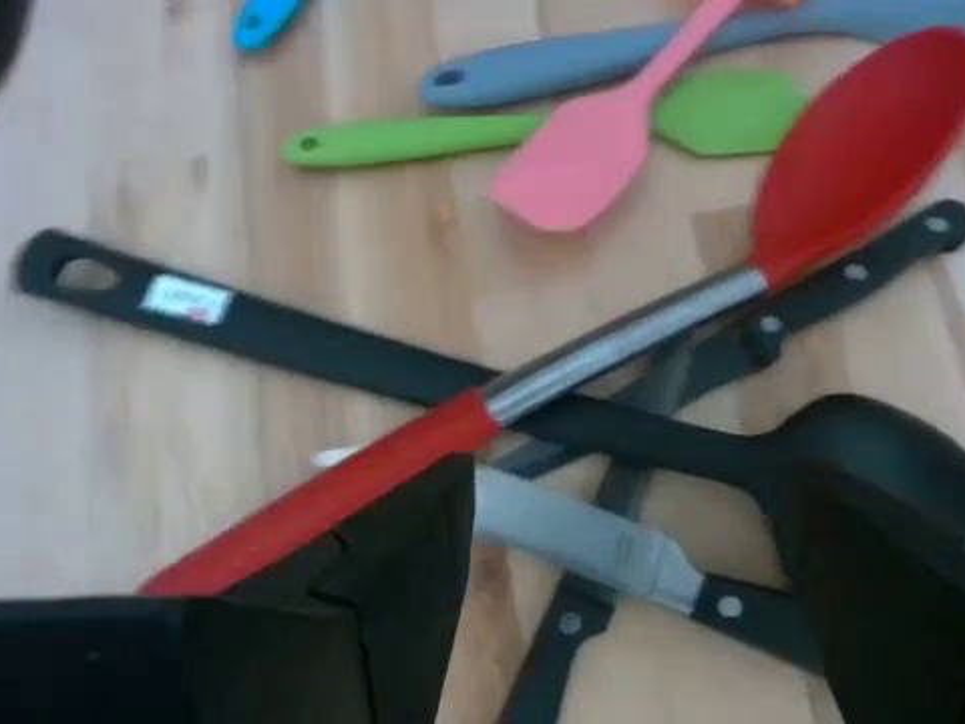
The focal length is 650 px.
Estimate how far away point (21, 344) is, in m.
0.222
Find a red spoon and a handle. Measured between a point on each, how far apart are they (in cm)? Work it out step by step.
Red spoon: at (873, 137), depth ≈ 23.9 cm
Handle: at (399, 139), depth ≈ 24.7 cm
Gap in the image plane ≈ 17.7 cm
Depth gap = 24.7 - 23.9 = 0.8 cm
Straight-line distance = √(gap in the image plane² + depth gap²) = √(17.7² + 0.8²) = 17.7 cm
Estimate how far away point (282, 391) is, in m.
0.225
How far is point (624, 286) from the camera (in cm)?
24.5
